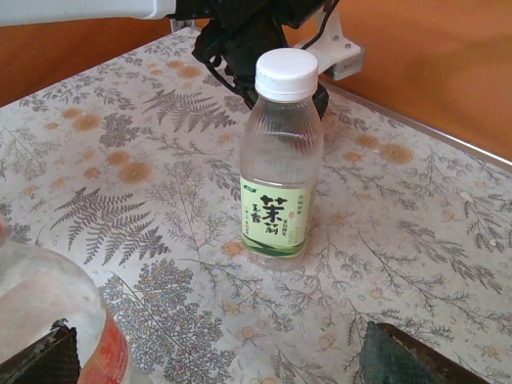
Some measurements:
[request] Treating the image as a 2D array with row 0 at the bottom, is the white cap located at (x=286, y=76) in a higher-numbered row than the tall bottle located at (x=282, y=140)?
[reply] yes
[request] Turn the image upside down: which of the tall bottle located at (x=282, y=140) or the white cap located at (x=286, y=76) would now appear lower?
[reply] the white cap
